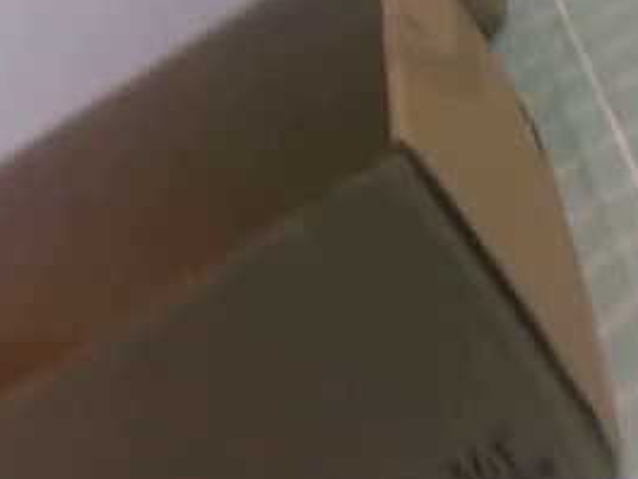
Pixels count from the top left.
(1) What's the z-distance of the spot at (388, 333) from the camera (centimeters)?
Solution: 41.1 centimeters, roughly.
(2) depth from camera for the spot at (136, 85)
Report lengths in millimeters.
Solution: Around 594 millimeters.
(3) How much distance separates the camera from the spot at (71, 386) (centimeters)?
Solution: About 41.2 centimeters.
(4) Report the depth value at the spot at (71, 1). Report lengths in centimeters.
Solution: 76.0 centimeters or so.
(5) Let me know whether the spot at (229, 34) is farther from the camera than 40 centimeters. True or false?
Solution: true
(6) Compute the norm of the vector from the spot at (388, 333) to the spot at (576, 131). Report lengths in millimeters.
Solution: I get 269 millimeters.
